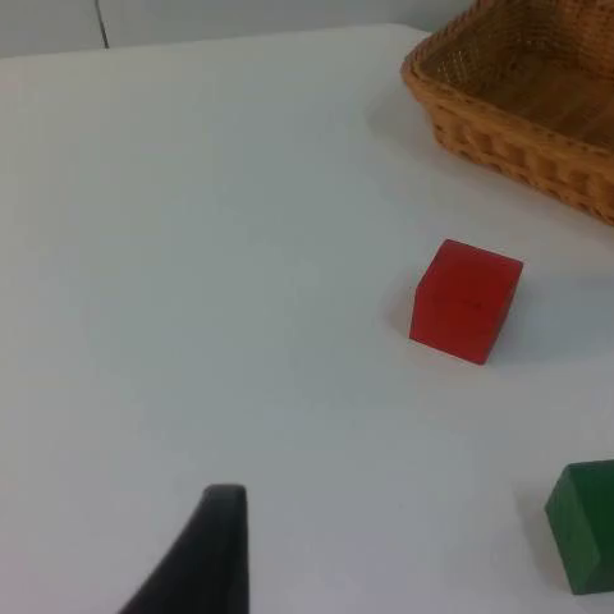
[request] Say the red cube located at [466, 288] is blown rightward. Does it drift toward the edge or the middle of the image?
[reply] the edge
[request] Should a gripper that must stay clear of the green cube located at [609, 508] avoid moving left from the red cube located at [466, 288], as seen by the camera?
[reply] no
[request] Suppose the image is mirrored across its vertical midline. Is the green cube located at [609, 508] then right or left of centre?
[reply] left
